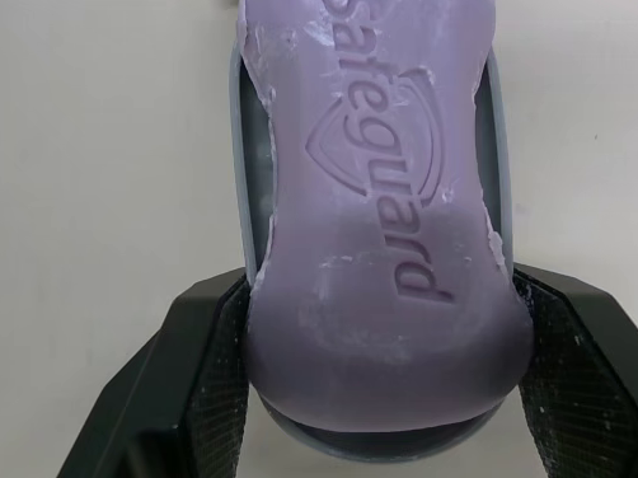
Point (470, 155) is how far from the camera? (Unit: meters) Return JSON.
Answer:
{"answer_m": 0.08}
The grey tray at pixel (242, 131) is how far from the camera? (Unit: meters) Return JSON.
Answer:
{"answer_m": 0.10}
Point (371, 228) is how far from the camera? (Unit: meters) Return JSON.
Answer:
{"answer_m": 0.07}
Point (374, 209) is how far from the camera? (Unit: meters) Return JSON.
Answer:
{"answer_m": 0.07}
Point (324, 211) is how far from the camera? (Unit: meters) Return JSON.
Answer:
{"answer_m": 0.07}
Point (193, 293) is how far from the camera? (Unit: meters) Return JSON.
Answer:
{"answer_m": 0.08}
